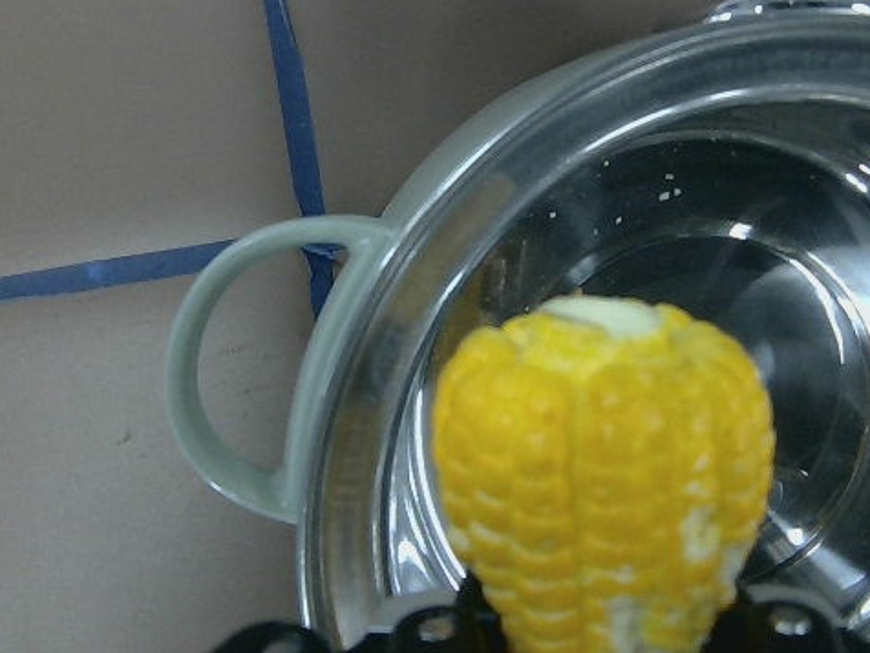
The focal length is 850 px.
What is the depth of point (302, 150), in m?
0.30
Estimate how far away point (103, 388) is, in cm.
30.3
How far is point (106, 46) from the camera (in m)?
0.29
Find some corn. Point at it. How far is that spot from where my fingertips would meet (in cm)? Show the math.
Where the fingertips would meet: at (585, 551), depth ≈ 16.0 cm
Corn: at (607, 441), depth ≈ 11.4 cm
Ahead = object depth − fingertip depth = 11.4 − 16.0 = -4.6 cm
Right of the fingertips ≈ 0.0 cm
Down from the fingertips ≈ -3.2 cm
Distance = √(ahead² + right² + down²) = √((-4.6)² + 0.0² + (-3.2)²) = 5.6 cm
